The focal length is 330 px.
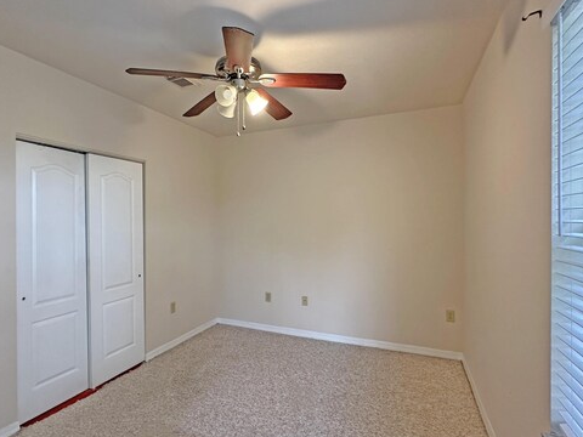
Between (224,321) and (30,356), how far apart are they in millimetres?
2307

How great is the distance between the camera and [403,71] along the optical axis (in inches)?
99.2

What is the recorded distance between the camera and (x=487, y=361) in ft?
7.52

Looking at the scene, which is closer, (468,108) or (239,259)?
(468,108)

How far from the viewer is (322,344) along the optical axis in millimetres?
3668

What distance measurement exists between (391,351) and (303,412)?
1482 mm

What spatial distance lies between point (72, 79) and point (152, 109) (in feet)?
2.73

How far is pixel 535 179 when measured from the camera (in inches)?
56.7

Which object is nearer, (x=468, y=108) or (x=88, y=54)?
(x=88, y=54)

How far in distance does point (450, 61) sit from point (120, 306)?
326cm

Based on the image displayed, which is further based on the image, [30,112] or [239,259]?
[239,259]

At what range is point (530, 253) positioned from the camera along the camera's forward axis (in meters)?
1.50

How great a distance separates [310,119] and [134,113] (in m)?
1.81

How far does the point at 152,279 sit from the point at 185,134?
1640mm

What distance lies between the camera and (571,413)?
1195 millimetres

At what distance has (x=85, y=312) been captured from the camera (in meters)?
2.55

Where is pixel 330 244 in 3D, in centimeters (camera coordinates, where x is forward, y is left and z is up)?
(379, -42, -29)

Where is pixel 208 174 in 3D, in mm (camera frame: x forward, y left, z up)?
(4055, 1065, 560)

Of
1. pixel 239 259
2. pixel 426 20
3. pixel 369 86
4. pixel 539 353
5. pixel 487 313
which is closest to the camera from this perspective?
pixel 539 353

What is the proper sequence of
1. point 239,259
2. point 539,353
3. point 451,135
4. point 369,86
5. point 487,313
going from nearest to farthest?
point 539,353, point 487,313, point 369,86, point 451,135, point 239,259

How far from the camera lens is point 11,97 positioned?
6.42ft

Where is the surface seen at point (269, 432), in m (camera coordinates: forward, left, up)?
(2.15, 0.16, -1.38)

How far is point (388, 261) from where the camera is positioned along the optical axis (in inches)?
141
